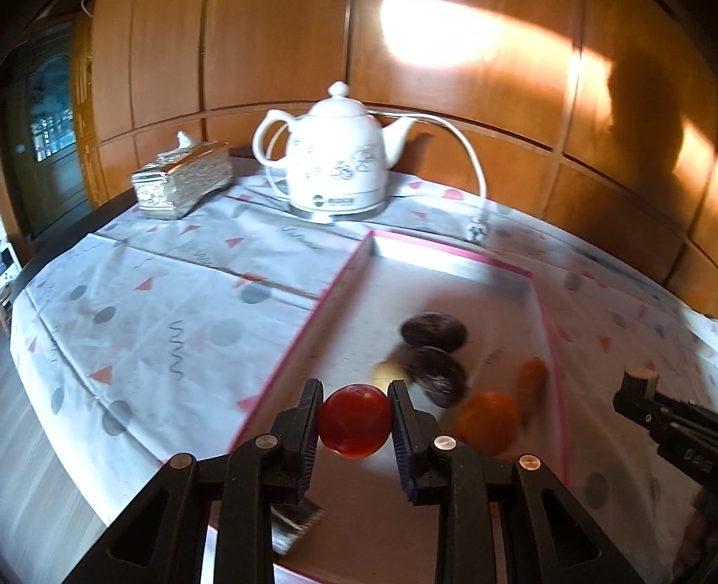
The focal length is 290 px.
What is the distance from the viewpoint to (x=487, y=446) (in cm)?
13.3

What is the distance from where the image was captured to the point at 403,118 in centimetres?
35.0

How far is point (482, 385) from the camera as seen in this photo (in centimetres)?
19.2

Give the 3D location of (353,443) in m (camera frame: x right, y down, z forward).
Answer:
(-0.002, 0.054, 0.092)

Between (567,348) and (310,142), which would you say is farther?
(310,142)

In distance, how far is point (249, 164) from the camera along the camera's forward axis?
0.556 meters

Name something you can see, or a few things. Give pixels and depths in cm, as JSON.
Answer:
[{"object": "round red fruit", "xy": [355, 421], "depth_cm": 9.3}, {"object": "pink-rimmed tray", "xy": [451, 254], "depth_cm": 29.2}]

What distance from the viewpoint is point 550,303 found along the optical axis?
28.3 cm

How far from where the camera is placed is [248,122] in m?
0.521

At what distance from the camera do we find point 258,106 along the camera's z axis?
0.492 m

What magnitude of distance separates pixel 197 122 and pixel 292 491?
0.786m

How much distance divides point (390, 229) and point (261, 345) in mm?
222

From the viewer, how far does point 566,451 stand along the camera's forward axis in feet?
0.392

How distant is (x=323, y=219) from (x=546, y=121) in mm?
408

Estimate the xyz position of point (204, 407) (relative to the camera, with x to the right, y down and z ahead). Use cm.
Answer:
(-10.6, 7.7, 16.3)

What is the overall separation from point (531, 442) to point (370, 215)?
1.141 feet

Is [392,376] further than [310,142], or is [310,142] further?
[310,142]

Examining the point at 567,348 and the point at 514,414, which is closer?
the point at 514,414
